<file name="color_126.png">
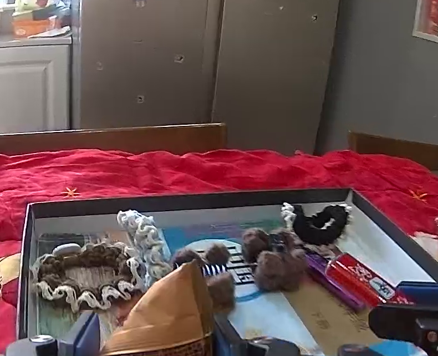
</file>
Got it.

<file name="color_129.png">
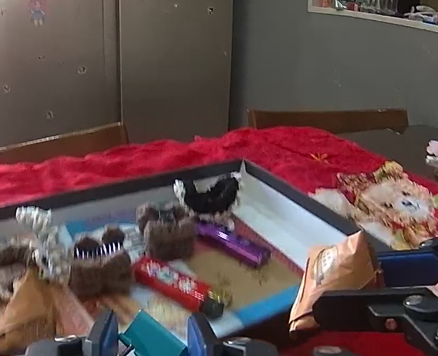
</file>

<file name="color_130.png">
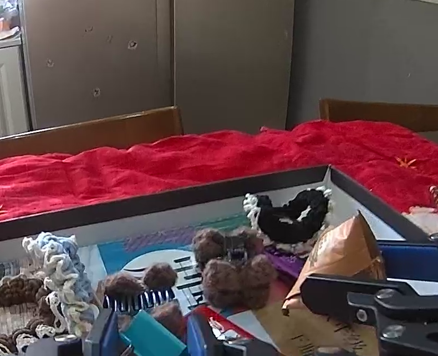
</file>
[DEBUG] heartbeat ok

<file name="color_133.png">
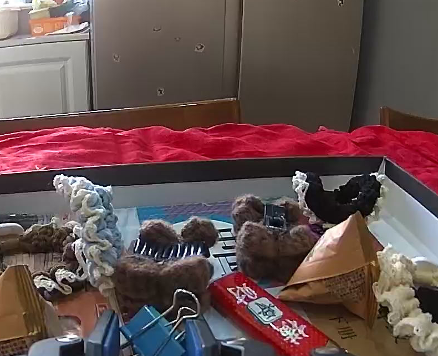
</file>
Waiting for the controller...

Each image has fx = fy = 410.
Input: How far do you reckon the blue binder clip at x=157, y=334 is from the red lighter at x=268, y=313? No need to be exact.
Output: About 6 centimetres, straight-line.
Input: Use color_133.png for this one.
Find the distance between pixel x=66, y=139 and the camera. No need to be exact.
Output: Looks like 39 centimetres.
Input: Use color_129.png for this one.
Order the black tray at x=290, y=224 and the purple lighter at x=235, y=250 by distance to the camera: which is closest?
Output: The purple lighter.
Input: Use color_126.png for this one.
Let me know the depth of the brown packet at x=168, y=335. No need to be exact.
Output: Depth: 13 centimetres.
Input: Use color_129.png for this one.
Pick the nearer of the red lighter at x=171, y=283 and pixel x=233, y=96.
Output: The closer one is the red lighter at x=171, y=283.
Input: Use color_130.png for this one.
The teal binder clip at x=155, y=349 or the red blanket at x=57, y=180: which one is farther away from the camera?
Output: I think the red blanket.
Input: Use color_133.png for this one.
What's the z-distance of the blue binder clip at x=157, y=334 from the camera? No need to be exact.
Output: That's 14 centimetres.
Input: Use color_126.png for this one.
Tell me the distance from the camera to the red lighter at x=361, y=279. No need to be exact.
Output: Roughly 21 centimetres from the viewpoint.
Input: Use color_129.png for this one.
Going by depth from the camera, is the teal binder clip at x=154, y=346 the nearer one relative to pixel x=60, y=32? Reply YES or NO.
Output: YES.
